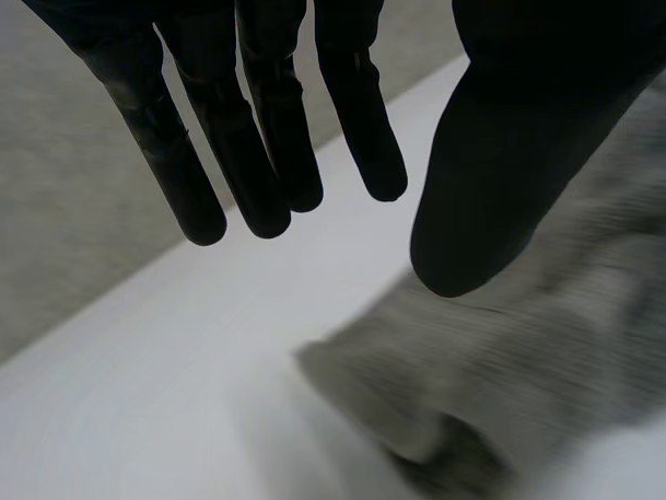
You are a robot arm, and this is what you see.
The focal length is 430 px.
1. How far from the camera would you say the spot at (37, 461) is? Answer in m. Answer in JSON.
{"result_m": 0.393}
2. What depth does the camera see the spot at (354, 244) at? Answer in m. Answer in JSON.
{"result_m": 0.472}
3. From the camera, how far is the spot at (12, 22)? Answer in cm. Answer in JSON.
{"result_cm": 57.3}
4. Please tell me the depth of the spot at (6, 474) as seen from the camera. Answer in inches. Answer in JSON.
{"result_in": 15.7}
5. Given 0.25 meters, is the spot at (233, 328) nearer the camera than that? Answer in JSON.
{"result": false}
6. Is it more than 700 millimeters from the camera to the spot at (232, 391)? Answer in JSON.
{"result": false}
